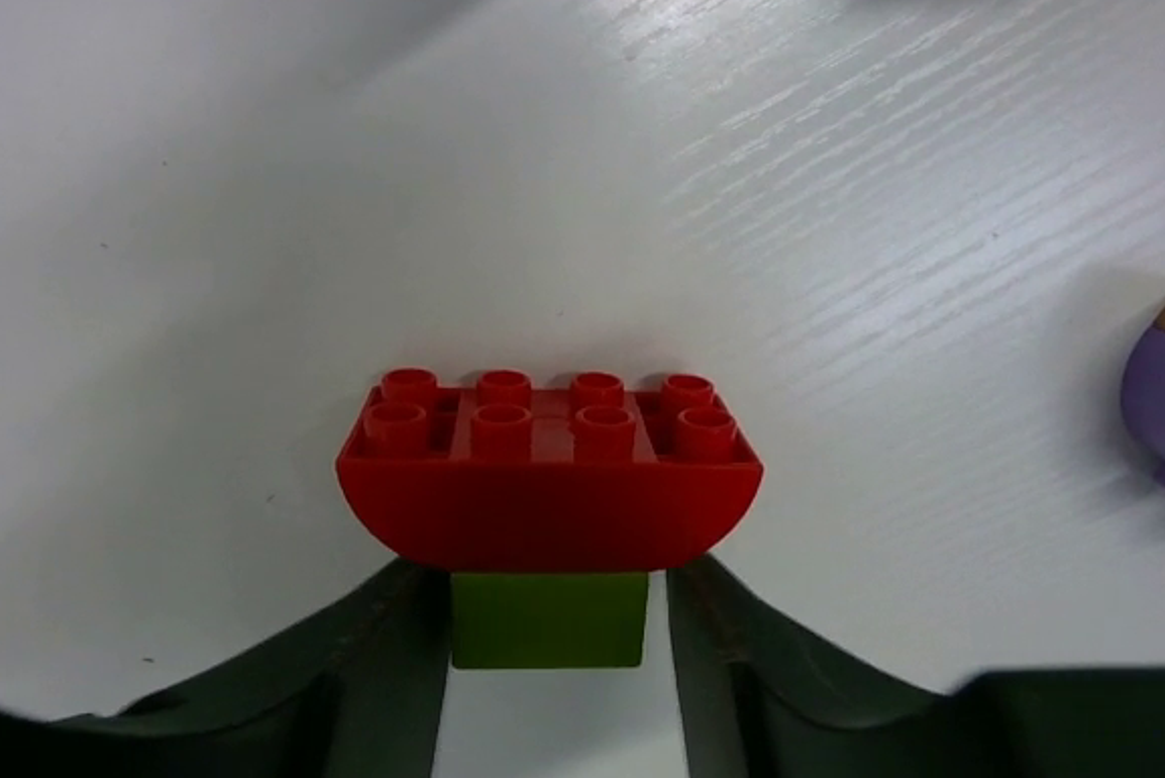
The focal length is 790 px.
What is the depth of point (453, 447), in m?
0.117
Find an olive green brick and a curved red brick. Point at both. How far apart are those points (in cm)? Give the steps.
Olive green brick: pixel (550, 603), depth ~ 12.6 cm
Curved red brick: pixel (550, 465), depth ~ 11.1 cm
Difference across the image ~ 2.2 cm
Depth difference = 12.6 - 11.1 = 1.5 cm
Total distance = sqrt(difference across the image**2 + depth difference**2) = sqrt(2.2**2 + 1.5**2) = 2.7 cm
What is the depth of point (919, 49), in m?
0.124
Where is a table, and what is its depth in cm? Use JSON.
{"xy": [851, 213], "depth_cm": 13.5}
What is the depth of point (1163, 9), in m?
0.125
